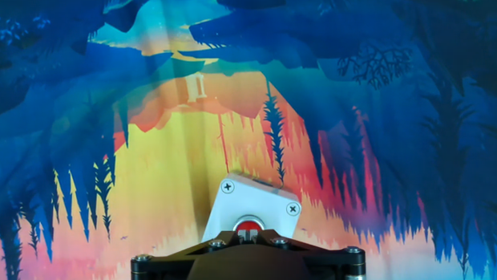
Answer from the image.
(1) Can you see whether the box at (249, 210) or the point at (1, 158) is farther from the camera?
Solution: the point at (1, 158)
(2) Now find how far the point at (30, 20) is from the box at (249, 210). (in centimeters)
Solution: 31.8 cm
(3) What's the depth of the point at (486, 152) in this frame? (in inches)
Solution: 15.2 in
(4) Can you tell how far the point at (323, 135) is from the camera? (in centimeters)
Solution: 38.8 cm
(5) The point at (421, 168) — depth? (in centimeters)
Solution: 38.6 cm
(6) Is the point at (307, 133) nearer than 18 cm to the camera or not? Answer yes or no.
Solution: no
